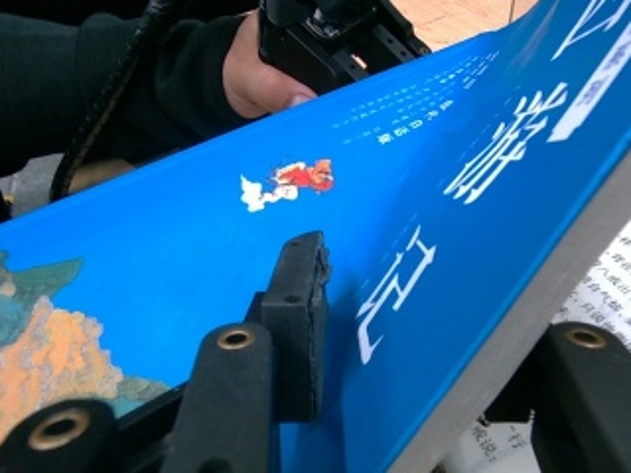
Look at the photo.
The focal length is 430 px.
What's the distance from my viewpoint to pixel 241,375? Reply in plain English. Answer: Approximately 62 mm.
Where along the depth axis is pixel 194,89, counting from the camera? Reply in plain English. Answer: The depth is 278 mm.
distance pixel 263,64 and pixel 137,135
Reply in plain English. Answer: Roughly 141 mm.
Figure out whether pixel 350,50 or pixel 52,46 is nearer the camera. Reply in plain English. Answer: Pixel 350,50 is closer to the camera.
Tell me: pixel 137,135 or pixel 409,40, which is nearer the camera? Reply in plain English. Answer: Pixel 409,40, it seems.
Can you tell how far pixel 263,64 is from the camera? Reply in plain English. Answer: Maybe 236 mm.
